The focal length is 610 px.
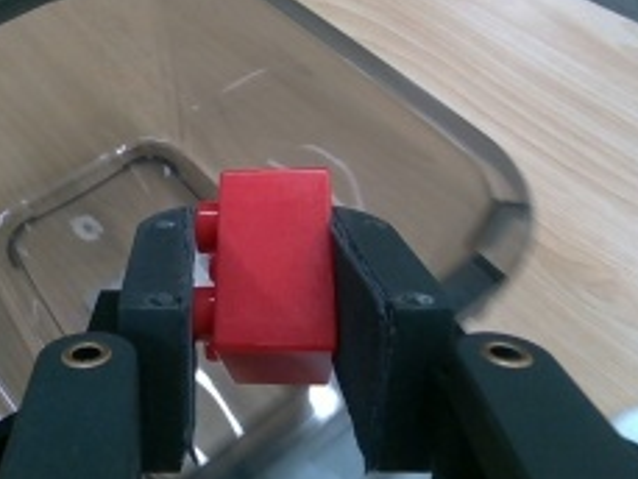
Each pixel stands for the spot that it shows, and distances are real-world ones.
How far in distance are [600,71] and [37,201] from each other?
1.133 ft

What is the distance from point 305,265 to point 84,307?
22.1cm

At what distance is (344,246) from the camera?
3.68 inches

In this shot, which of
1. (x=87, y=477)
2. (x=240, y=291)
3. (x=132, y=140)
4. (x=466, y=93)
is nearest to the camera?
(x=87, y=477)

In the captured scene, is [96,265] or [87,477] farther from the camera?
[96,265]

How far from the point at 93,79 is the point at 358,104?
16.4 centimetres

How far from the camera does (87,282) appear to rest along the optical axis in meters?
0.29

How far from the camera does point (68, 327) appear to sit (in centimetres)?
27.9

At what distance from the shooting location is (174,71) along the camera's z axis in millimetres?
310

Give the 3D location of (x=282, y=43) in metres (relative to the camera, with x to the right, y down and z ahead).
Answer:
(-0.014, -0.075, 0.230)

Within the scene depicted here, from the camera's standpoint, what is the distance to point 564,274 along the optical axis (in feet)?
1.04

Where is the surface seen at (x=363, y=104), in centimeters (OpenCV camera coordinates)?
(1.4, -4.6, 21.3)

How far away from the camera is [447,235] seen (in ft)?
0.65

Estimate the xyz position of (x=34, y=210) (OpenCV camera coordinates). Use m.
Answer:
(-0.158, -0.016, 0.316)

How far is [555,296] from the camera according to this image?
1.013 feet

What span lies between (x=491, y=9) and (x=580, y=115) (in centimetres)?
10.5

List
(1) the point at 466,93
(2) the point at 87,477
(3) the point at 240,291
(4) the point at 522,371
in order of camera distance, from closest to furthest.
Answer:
1. (2) the point at 87,477
2. (4) the point at 522,371
3. (3) the point at 240,291
4. (1) the point at 466,93

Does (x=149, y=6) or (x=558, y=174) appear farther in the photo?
(x=558, y=174)

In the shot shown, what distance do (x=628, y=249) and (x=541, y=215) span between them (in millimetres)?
41

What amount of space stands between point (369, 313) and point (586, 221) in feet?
0.93

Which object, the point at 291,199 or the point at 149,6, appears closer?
the point at 291,199

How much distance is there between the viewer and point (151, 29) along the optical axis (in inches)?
11.63

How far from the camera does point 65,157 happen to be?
1.074 feet
